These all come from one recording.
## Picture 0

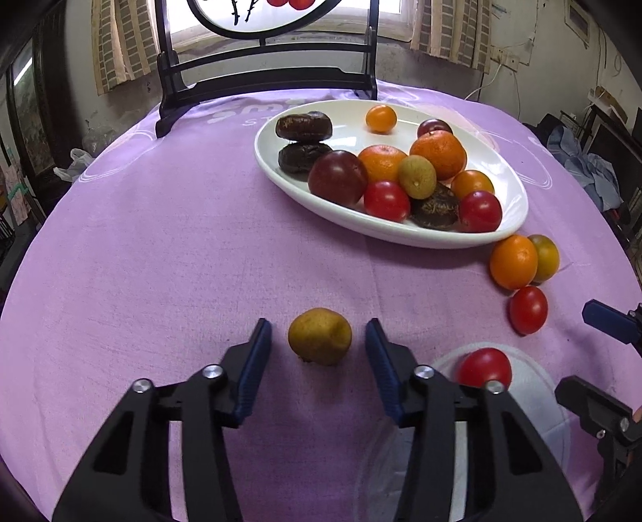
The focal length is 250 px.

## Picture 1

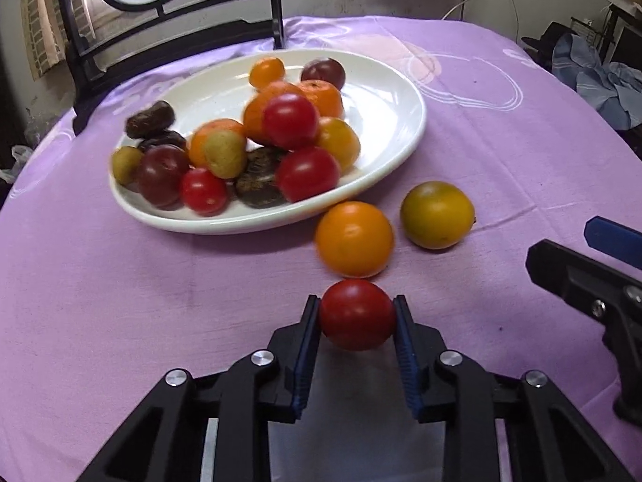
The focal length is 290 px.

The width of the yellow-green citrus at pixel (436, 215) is 0.039 m.
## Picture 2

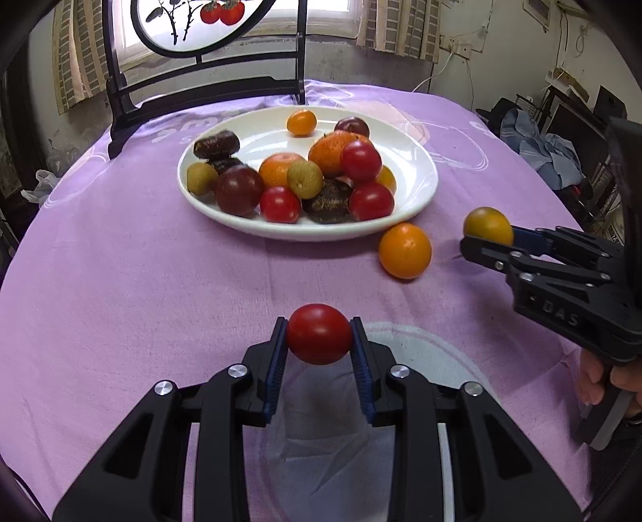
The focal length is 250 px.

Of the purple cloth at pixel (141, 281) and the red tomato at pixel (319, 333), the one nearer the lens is the red tomato.
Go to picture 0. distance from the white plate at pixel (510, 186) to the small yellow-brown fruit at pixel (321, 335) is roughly 0.222 m
